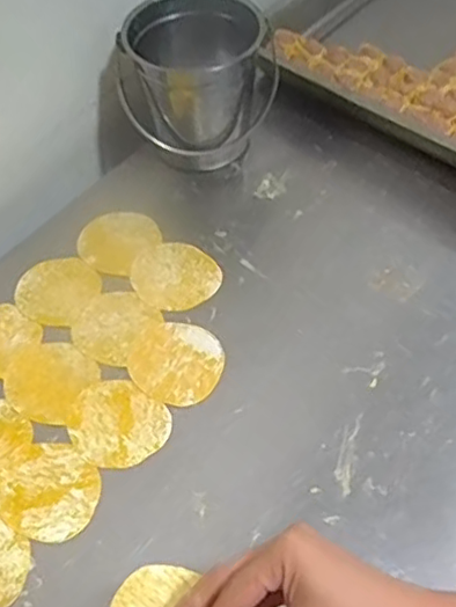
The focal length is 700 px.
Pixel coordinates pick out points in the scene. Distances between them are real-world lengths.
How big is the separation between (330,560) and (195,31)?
56.7cm

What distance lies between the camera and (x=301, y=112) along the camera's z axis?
80.9 centimetres

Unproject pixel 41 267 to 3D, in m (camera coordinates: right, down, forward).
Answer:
(-0.185, -0.035, 0.691)

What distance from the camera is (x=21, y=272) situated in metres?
0.698

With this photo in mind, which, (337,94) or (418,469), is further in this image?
(337,94)

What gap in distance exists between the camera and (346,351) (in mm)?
614

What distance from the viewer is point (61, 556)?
518mm

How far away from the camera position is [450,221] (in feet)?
2.323

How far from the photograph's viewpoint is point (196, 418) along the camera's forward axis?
58.3cm

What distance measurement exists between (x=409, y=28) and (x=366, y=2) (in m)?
0.076

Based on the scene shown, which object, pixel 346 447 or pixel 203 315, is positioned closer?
pixel 346 447

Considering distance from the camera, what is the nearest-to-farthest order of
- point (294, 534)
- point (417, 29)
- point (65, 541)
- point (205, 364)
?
point (294, 534) < point (65, 541) < point (205, 364) < point (417, 29)

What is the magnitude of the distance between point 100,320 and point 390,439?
11.13 inches

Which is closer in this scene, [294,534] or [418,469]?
[294,534]

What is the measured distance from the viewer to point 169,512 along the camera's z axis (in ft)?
1.758

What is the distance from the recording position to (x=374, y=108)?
73.8cm

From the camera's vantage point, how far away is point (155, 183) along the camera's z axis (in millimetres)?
750

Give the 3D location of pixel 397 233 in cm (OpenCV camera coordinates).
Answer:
(16.5, -6.7, 69.4)

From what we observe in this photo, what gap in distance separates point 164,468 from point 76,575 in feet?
0.350

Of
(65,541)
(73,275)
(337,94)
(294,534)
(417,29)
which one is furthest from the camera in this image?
(417,29)

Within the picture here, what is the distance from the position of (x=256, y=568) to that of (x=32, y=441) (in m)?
0.297

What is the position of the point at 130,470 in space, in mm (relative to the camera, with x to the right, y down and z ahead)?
(-80, 136, 557)

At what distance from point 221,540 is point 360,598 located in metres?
0.208
